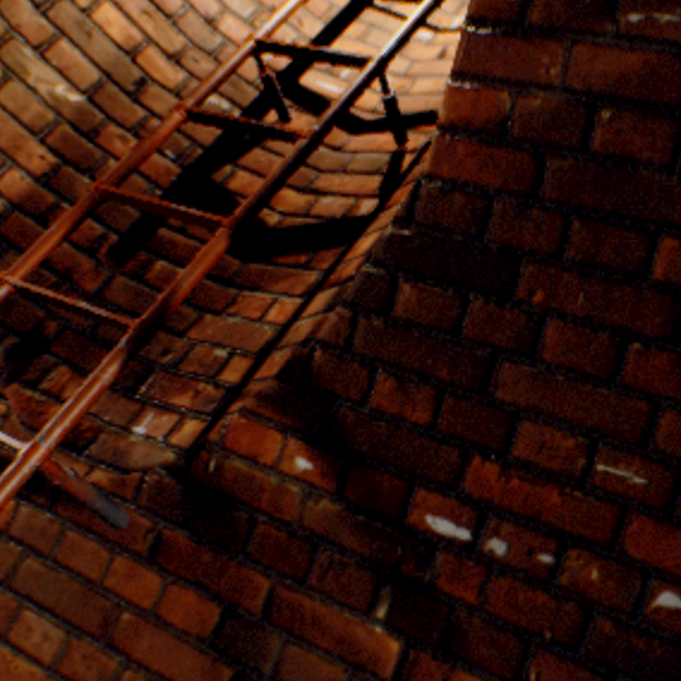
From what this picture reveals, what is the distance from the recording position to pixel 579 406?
51.1 inches

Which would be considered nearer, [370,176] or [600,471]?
[600,471]

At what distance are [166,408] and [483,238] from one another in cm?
90

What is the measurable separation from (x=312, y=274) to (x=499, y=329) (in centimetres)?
74

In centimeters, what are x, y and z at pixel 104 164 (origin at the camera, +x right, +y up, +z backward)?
(-62, 48, -238)

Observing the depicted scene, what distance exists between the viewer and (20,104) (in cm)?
233

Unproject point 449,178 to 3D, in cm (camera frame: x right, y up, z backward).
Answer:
(21, 30, -146)

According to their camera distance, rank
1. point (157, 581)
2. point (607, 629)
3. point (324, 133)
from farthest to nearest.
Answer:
1. point (324, 133)
2. point (157, 581)
3. point (607, 629)

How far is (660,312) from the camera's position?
1.23 meters

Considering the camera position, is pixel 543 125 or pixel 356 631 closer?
pixel 543 125

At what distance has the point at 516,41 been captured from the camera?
1345 millimetres

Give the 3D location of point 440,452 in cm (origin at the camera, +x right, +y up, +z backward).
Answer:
(19, -21, -144)

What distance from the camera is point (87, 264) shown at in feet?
7.40

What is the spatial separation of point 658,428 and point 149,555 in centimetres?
111

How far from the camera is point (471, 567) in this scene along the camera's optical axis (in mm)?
1354

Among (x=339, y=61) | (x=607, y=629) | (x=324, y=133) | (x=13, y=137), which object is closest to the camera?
(x=607, y=629)

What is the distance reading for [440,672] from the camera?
1332mm

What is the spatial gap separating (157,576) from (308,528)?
37 centimetres

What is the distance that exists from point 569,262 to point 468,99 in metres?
0.35

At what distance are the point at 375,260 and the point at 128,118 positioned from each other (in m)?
1.20

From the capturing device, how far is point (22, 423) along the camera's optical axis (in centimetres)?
203

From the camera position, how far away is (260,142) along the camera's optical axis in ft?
8.09

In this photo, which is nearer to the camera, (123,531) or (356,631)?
(356,631)
